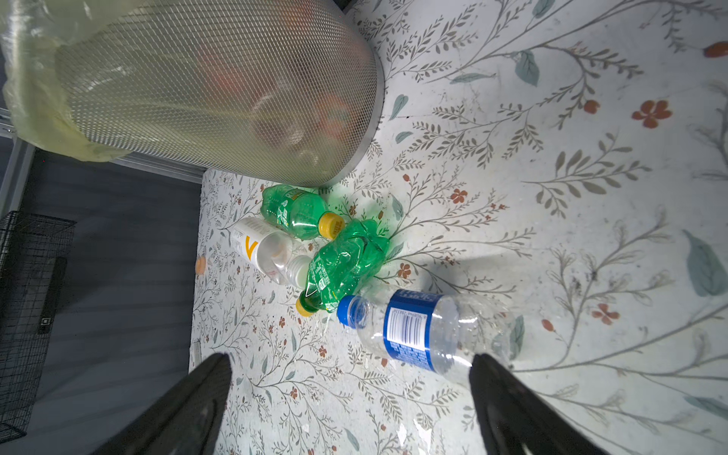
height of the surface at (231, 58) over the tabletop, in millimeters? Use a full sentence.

The surface at (231, 58) is 179 mm above the tabletop.

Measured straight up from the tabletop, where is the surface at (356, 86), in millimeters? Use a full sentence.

Relative to the tabletop, the height of the surface at (356, 86) is 47 mm.

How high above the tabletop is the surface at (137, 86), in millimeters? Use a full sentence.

Relative to the tabletop, the height of the surface at (137, 86) is 229 mm.

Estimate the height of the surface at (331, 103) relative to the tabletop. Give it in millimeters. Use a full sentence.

Relative to the tabletop, the height of the surface at (331, 103) is 74 mm.

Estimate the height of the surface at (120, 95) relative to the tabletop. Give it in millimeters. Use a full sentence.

Relative to the tabletop, the height of the surface at (120, 95) is 236 mm.

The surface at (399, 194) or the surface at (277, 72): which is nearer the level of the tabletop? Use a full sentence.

The one that's lower is the surface at (399, 194).

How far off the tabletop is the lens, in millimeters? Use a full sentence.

The camera is 241 mm above the tabletop.

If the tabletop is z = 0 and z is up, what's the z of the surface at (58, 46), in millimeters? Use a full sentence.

The surface at (58, 46) is 263 mm above the tabletop.

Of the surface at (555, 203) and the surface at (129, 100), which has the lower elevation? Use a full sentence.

Of the surface at (555, 203) and the surface at (129, 100), the surface at (555, 203) is lower.

